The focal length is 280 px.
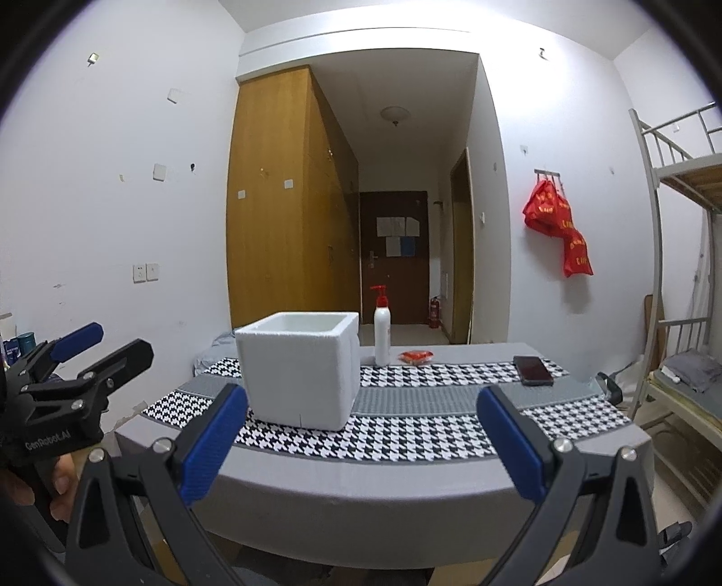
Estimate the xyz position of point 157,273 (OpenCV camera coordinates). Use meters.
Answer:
(-1.039, -0.172, 1.125)

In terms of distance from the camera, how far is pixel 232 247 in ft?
5.758

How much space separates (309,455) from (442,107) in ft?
9.686

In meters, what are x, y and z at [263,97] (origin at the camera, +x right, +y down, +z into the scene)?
(-0.735, -1.578, 1.538)

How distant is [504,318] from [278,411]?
1.556 metres

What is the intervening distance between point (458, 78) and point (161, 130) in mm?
2179

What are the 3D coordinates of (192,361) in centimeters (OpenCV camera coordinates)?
(-100.3, 32.4, 139.5)

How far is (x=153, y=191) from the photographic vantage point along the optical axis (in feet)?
3.337

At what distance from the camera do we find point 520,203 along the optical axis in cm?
136.8

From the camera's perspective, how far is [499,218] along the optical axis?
157.5 centimetres

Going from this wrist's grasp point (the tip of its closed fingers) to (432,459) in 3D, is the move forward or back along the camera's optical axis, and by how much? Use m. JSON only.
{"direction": "forward", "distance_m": 0.199}

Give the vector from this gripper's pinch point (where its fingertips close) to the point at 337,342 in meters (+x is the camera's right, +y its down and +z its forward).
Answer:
(-0.035, 0.013, 0.253)

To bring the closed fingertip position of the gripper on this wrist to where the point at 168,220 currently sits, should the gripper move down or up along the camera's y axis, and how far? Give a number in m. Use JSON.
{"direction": "up", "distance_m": 0.499}

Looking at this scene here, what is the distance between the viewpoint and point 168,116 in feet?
3.149

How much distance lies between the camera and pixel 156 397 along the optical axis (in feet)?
3.513

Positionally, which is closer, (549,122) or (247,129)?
(549,122)

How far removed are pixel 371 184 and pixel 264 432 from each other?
4173 millimetres

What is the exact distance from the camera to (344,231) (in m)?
3.035

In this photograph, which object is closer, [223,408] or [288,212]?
[223,408]

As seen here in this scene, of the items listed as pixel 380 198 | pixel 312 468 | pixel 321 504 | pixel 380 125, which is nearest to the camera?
pixel 321 504

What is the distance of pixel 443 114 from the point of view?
7.411 feet

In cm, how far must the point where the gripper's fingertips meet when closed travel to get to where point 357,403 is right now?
40.0

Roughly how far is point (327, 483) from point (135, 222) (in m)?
1.363

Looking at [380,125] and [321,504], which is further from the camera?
[380,125]

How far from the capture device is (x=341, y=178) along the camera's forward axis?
2.776m

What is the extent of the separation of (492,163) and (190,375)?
92.51 inches

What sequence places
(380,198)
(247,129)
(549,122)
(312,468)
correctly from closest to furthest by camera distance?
(312,468) → (549,122) → (247,129) → (380,198)
